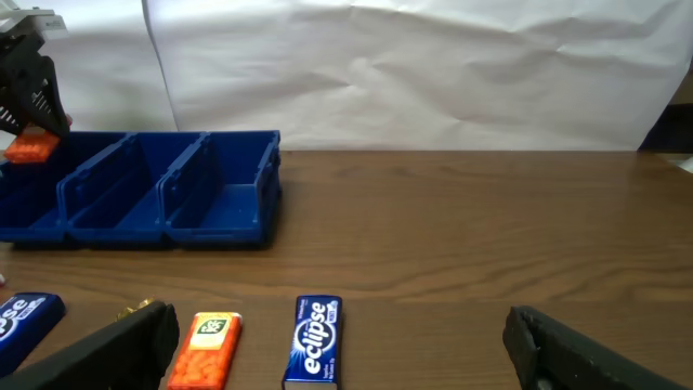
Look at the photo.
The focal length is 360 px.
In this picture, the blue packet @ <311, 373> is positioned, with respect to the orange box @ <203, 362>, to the right.
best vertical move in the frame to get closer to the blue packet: down
